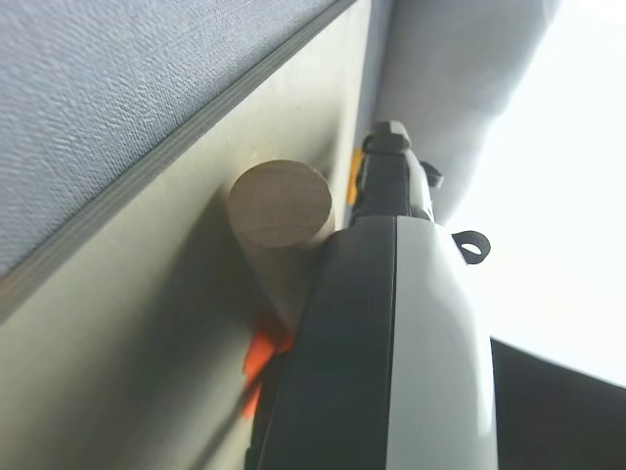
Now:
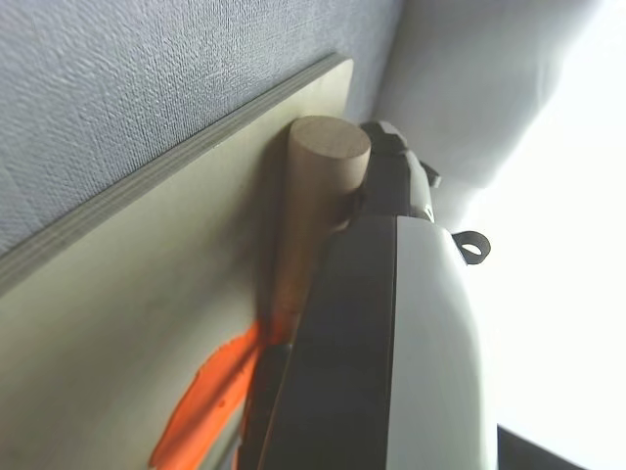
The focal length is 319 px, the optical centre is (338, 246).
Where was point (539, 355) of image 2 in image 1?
[575, 281]
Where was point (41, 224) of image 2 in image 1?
[182, 119]
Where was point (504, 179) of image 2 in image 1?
[519, 103]
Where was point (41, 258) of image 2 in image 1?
[190, 140]
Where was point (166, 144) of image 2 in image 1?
[247, 65]
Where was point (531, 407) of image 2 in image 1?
[573, 336]
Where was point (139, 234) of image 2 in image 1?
[240, 135]
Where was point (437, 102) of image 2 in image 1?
[445, 35]
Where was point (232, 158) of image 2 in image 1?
[291, 80]
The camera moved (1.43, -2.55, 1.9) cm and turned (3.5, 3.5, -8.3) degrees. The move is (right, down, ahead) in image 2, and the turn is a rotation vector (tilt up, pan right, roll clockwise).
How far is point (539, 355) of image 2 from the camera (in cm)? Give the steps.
In image 1: (575, 281)
Lens distortion: too large to triangulate
Depth ≈ 37.7 cm
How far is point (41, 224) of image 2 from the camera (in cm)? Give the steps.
In image 1: (182, 119)
Lens distortion: too large to triangulate
Depth ≈ 5.0 cm
